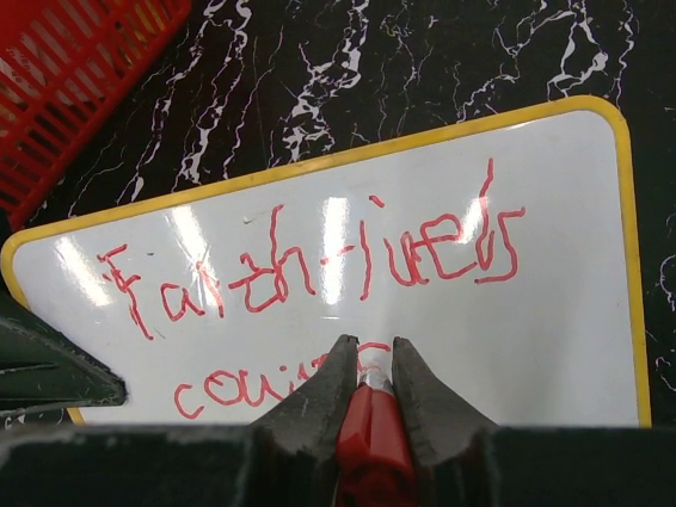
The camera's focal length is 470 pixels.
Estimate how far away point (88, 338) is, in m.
0.242
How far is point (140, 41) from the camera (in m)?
0.483
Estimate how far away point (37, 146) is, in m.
0.430
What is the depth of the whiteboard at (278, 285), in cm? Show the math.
True size: about 30.0 cm
Edges: (29, 305), (637, 258)
Size in the image = sqrt((637 - 29)^2 + (305 - 258)^2) = 610 px
Depth = focal length * true size / size in the image = 470 * 30.0 / 610 = 23.1 cm
